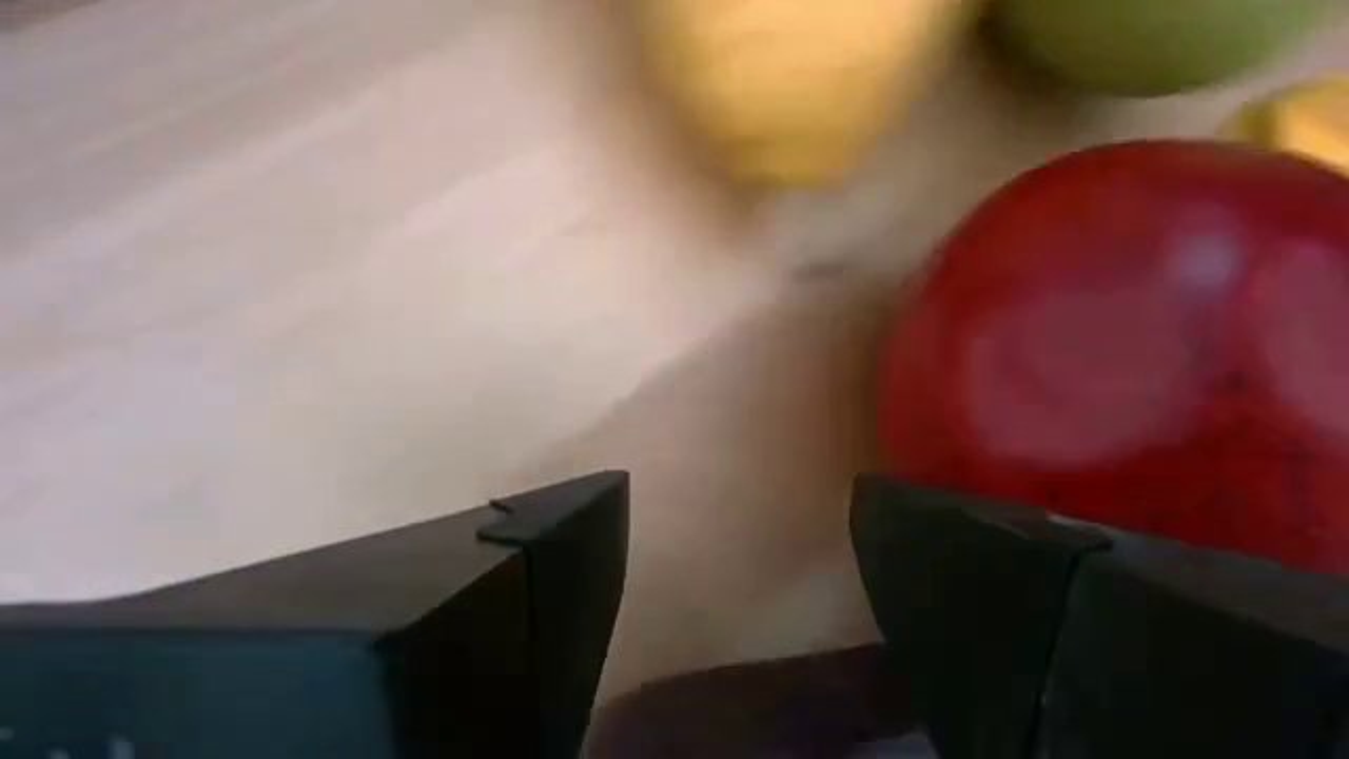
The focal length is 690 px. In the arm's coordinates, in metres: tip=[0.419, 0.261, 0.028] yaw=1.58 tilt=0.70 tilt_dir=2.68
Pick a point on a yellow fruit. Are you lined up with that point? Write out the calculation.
Yellow fruit: pixel (789, 72)
Spot straight below the gripper: (664, 523)
Offset right in the picture ≈ 0.008 m
Offset up in the picture ≈ 0.078 m
Picture right, in the arm's axes = (cos(yaw), sin(yaw)) = (cos(1.58), sin(1.58)) = (-0.009, 1.000)
Picture up, in the arm's axes = (-sin(yaw), cos(yaw)) = (-1.000, -0.009)
Move = offset right × picture right + offset up × picture up = 0.008 × (-0.009, 1.000) + 0.078 × (-1.000, -0.009) = (-0.078, 0.007) m
New position = tip + move = (0.419, 0.261) + (-0.078, 0.007) = (0.341, 0.268) m
Length of the move = √((-0.078)² + 0.007²) = 0.078 m
Lined up (within 0.02 m)? 0.078 ≥ 0.02, so no
